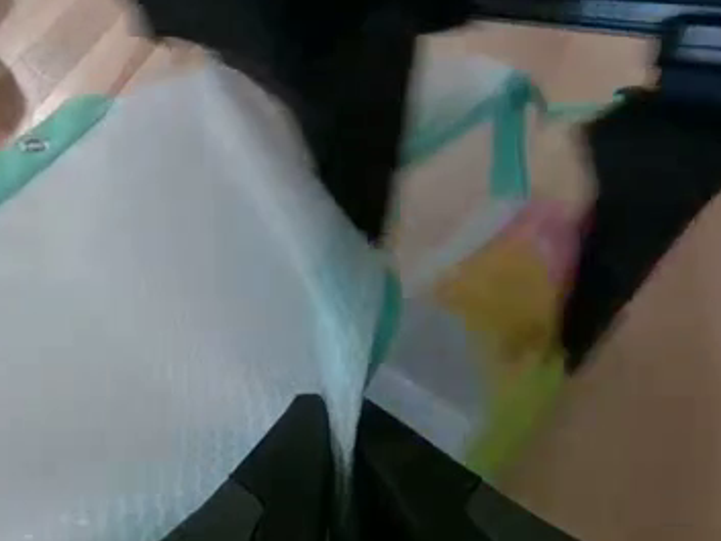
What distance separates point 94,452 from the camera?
20.7 centimetres

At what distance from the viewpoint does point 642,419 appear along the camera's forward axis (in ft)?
0.751

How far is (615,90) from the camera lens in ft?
1.065

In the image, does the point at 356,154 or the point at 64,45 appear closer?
the point at 356,154

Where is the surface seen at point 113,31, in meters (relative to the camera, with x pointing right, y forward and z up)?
(-0.161, 0.422, 0.156)

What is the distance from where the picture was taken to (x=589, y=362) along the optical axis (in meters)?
0.243

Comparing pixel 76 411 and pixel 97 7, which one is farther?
pixel 97 7

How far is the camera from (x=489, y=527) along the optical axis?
0.064 meters

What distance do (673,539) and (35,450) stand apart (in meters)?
0.204

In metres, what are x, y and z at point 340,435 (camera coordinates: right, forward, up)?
(-0.003, 0.089, -0.023)

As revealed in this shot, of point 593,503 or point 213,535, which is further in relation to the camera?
point 593,503

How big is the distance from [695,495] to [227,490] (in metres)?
0.190

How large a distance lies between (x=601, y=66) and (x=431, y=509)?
318mm

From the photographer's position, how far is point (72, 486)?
203mm

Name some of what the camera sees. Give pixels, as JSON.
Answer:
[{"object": "mesh", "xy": [515, 317]}]

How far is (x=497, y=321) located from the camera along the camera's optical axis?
9.57 inches

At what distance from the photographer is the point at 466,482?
7.5 centimetres

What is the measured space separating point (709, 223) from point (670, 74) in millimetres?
173
